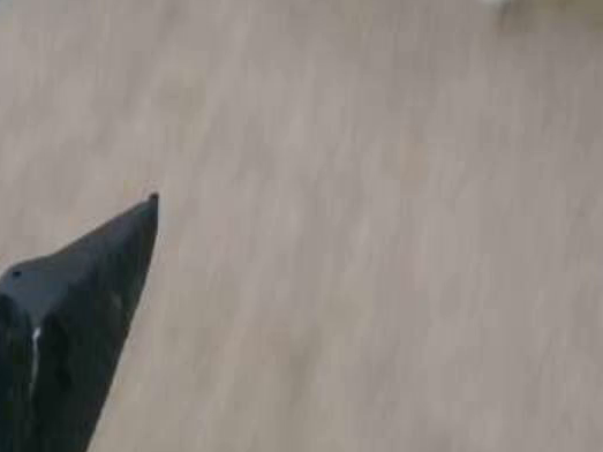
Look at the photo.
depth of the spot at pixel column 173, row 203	73.7 cm
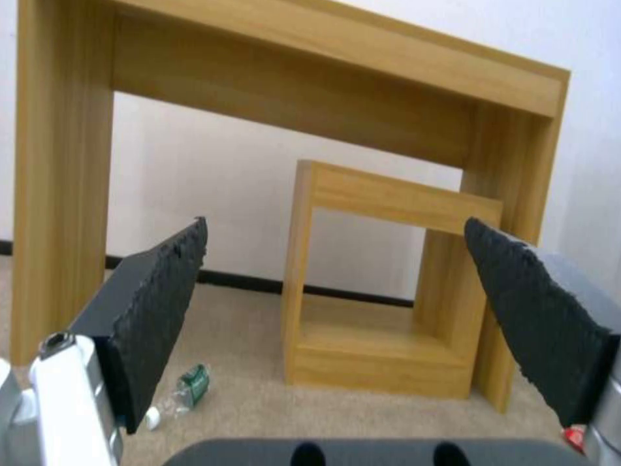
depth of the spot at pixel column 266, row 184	140.0 cm
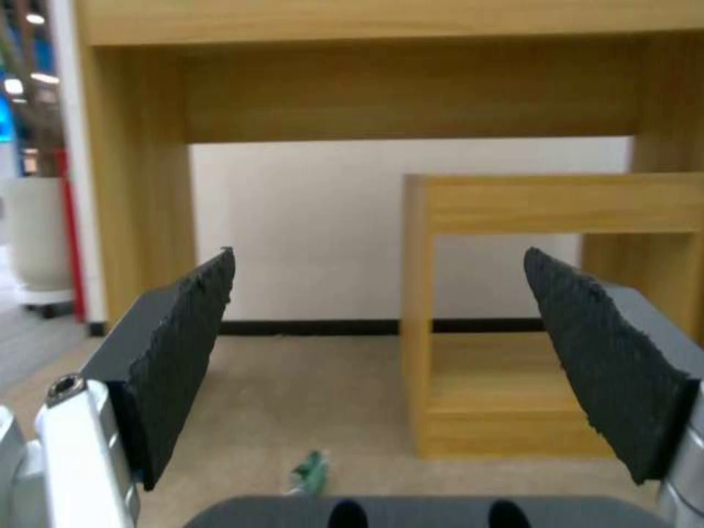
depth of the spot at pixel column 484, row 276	132.0 cm
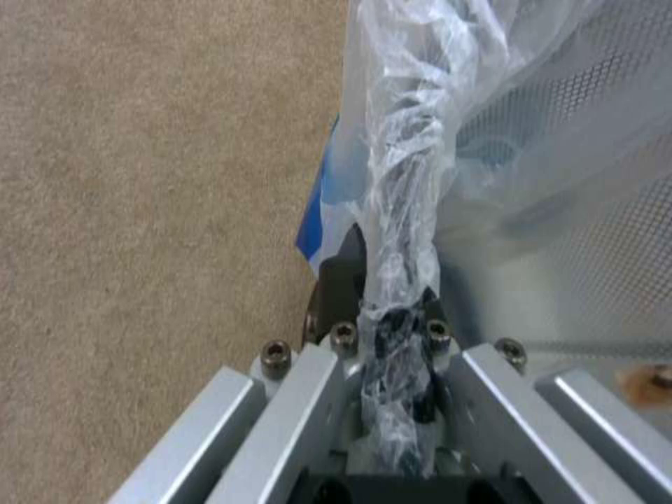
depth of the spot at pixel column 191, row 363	34.1 cm
